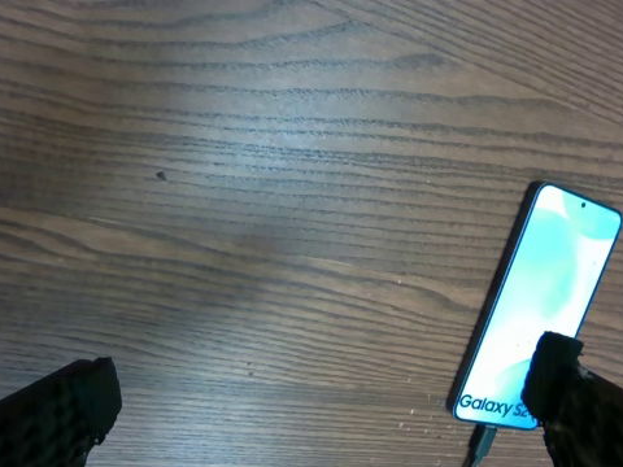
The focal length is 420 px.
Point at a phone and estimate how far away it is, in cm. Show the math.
Position in the image: (565, 228)
Endpoints: (488, 423), (579, 194)
Size in the image = sqrt((579 - 488)^2 + (423 - 194)^2) = 246 px
Physical size: about 15.5 cm
Depth = focal length * physical size / size in the image = 420 * 15.5 / 246 = 26.5 cm
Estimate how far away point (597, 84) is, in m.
0.253
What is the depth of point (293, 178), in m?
0.209
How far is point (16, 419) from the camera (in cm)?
6.9
